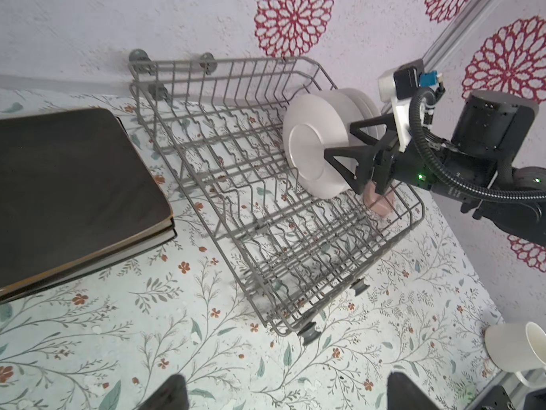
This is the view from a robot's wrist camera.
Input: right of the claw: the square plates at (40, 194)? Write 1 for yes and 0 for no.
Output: 0
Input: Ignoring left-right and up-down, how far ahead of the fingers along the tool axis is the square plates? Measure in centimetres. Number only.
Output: 24.5
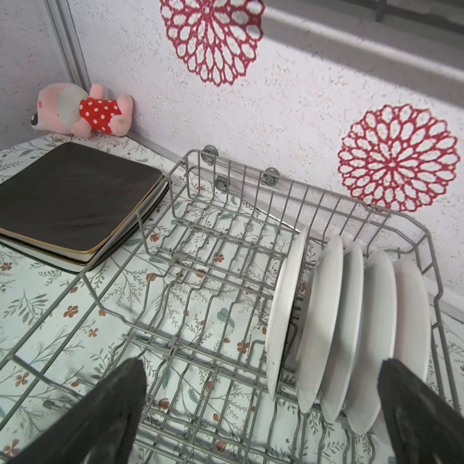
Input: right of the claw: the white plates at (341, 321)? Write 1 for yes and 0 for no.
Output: 1
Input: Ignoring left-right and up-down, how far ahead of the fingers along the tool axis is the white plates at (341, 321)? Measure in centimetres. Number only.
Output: 10.2
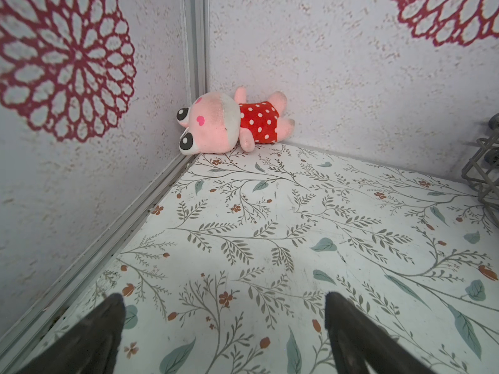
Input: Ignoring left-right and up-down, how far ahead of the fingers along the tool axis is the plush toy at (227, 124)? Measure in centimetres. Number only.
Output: 28.7
